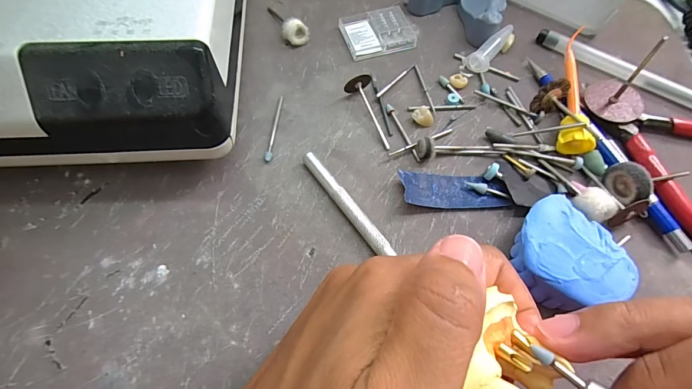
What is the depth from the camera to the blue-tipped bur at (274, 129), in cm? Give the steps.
Edge pixels: (280, 96), (267, 163)
Actual size across the view ≈ 3.9 cm
Apparent size = √((280 - 267)² + (163 - 96)²) = 68 px
Focal length ≈ 370 px
Depth = focal length × actual size / apparent size = 370 × 3.9 / 68 = 21.2 cm
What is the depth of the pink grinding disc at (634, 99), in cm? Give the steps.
Edge pixels: (583, 93), (668, 38)
Actual size across the view ≈ 5.7 cm
Apparent size = √((668 - 583)² + (93 - 38)²) = 101 px
Depth = focal length × actual size / apparent size = 370 × 5.7 / 101 = 20.9 cm
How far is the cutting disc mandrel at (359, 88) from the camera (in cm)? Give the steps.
Edge pixels: (365, 74), (385, 150)
Actual size across the view ≈ 4.6 cm
Apparent size = √((385 - 365)² + (150 - 74)²) = 79 px
Depth = focal length × actual size / apparent size = 370 × 4.6 / 79 = 21.5 cm
